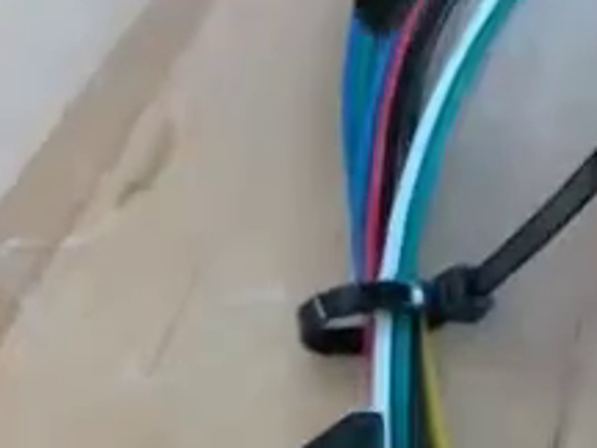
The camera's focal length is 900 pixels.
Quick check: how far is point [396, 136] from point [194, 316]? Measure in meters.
0.046 metres.

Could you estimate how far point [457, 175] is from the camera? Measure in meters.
0.155 metres.

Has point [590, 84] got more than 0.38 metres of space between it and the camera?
No.

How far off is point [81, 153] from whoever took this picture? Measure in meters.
0.168 metres.

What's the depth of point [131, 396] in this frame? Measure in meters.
0.144 metres.

